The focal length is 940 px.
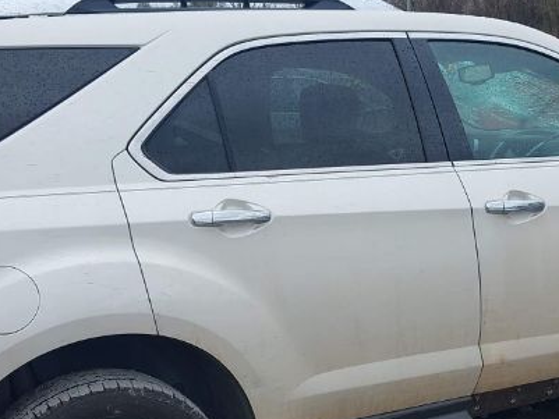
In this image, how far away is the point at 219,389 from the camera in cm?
301

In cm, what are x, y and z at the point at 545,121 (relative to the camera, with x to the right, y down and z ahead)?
(104, -34, 368)

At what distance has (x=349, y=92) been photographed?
3316mm

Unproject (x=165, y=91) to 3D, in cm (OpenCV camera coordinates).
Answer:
(-36, -37, 299)

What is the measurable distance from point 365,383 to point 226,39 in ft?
4.05

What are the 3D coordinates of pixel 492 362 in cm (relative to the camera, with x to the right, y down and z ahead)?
(77, 56, 336)

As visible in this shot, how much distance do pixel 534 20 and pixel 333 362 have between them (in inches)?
1269

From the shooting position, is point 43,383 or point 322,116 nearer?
point 43,383

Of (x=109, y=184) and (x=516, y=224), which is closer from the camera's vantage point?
(x=109, y=184)

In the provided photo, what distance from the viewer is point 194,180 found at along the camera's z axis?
293 centimetres

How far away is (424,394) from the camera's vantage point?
10.7 feet

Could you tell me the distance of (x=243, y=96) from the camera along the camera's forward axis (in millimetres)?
3123

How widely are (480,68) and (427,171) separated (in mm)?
580

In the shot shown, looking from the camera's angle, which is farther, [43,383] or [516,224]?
[516,224]

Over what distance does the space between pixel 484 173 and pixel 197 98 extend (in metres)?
1.08

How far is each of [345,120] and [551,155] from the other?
2.93 feet

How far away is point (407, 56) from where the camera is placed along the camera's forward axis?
346 cm

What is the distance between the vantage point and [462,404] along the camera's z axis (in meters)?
3.38

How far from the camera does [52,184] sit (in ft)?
9.04

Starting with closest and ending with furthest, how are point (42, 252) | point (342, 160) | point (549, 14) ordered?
point (42, 252), point (342, 160), point (549, 14)

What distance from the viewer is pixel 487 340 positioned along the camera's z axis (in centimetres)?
333

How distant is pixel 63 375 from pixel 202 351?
16.6 inches

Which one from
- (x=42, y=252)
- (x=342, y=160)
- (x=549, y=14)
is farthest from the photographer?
(x=549, y=14)
